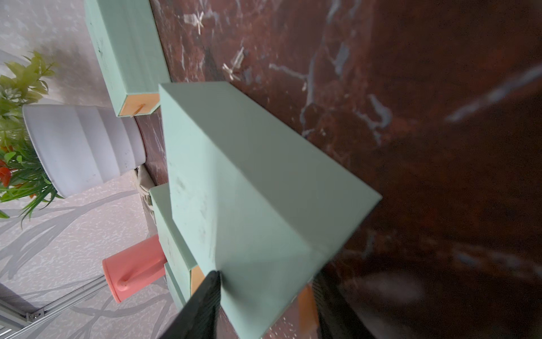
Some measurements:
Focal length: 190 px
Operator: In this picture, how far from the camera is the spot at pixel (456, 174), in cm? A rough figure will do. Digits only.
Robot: 5
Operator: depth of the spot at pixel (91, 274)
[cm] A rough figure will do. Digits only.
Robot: 71
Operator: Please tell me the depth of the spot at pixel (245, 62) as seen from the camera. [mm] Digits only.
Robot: 93
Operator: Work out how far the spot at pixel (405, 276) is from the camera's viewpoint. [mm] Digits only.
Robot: 64
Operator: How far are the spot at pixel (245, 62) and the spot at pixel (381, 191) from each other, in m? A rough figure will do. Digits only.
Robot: 0.08
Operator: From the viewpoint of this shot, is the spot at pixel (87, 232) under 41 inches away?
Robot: yes
